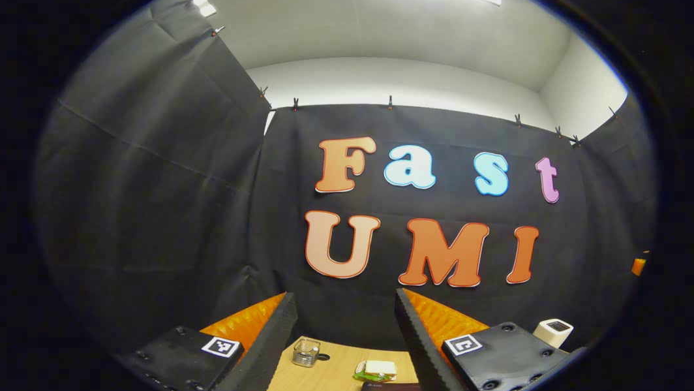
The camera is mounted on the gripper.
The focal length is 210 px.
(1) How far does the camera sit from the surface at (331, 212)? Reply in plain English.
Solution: It's roughly 941 mm from the lens.
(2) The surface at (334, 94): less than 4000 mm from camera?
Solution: Yes
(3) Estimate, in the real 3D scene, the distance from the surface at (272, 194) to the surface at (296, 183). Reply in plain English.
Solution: 138 mm
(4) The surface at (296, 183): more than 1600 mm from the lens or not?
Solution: No
